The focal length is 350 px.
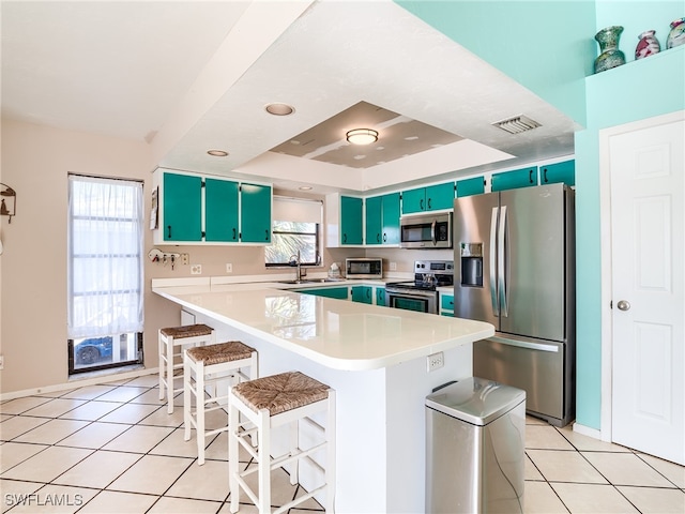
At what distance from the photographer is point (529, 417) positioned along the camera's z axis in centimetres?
279

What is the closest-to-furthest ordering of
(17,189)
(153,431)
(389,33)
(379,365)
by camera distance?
(379,365) → (389,33) → (153,431) → (17,189)

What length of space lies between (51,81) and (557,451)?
4.36 meters

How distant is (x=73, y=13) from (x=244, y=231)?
8.05 ft

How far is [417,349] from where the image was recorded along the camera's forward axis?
1310mm

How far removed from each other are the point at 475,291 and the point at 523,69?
1.77m

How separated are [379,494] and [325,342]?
644 mm

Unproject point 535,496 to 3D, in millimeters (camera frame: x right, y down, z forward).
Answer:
(1017, 1259, 1845)

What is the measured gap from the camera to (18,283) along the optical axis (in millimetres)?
3225

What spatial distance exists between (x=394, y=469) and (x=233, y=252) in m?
3.45

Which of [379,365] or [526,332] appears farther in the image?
[526,332]

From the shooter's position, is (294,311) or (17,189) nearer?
(294,311)

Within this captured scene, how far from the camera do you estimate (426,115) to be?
2289 millimetres

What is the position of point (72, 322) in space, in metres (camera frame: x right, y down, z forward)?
(-2.68, 0.65, 3.48)

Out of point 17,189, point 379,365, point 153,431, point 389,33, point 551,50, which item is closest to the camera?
point 379,365

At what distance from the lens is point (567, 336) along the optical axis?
2588mm

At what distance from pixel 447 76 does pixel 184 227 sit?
294cm

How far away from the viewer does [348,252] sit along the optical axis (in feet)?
18.3

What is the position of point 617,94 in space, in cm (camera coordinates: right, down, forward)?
(182, -108, 232)

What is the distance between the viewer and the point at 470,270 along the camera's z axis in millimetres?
3164

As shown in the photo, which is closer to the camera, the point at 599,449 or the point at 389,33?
the point at 389,33

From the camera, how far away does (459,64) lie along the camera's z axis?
67.7 inches

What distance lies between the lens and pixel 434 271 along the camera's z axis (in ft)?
14.3
